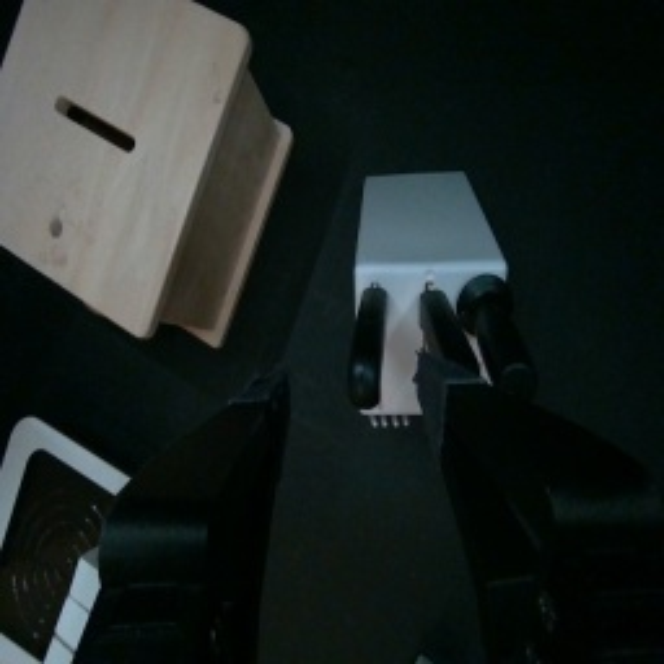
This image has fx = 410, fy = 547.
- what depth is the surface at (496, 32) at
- 33.4 cm
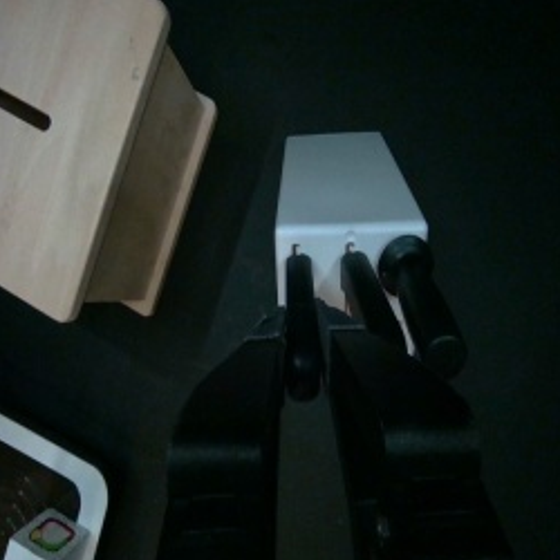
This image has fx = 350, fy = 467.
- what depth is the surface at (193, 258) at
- 31.5 cm
